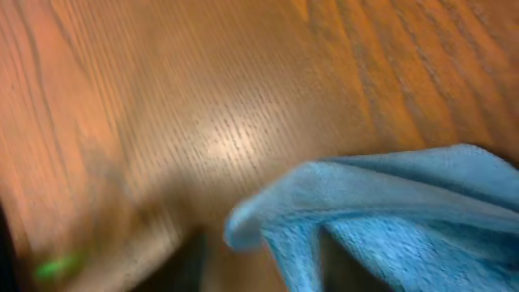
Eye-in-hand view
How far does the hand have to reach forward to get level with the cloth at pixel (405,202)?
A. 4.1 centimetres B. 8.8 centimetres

A

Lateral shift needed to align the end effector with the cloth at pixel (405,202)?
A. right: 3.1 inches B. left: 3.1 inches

A

